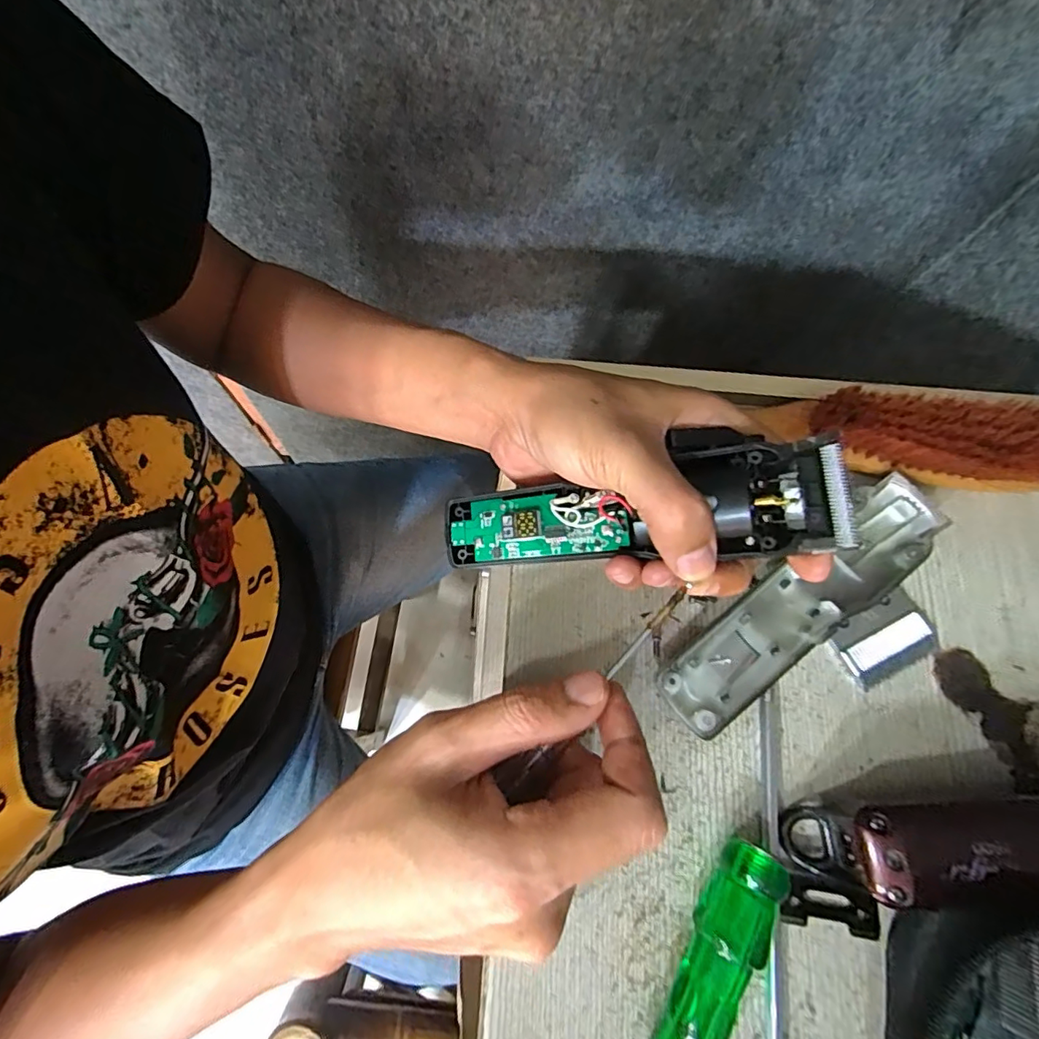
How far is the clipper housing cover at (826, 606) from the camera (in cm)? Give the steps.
Opposite edges: (679, 720), (923, 496)
Physical span ≈ 15.7 cm
Span in the image = √((923 - 679)² + (720 - 496)²) = 331 px
Focal length ≈ 540 px
Distance from the camera = focal length · physical span / span in the image = 540 · 15.7 / 331 = 25.6 cm
